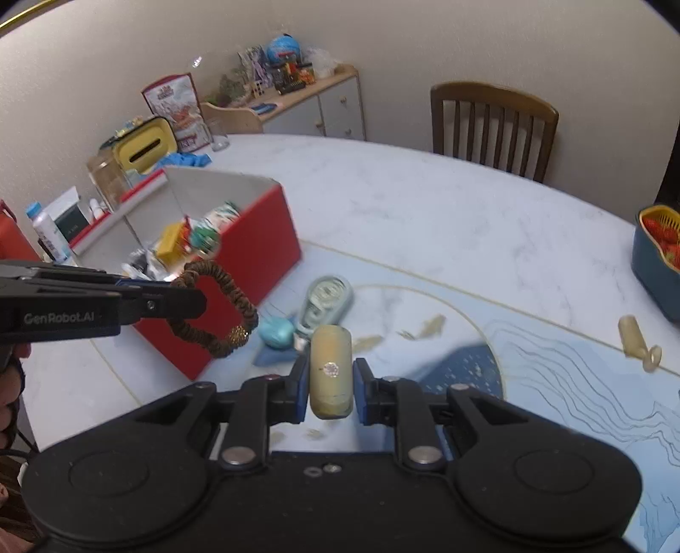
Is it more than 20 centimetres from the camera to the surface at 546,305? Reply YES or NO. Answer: YES
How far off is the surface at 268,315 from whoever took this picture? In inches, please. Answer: It's about 13.6 inches away.
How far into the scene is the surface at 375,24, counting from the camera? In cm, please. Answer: Depth: 84.1 centimetres.
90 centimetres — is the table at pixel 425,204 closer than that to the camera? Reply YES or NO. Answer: YES
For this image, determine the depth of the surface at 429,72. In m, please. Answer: That's 0.907 metres.
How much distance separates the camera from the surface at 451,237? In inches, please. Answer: Approximately 15.1 inches.
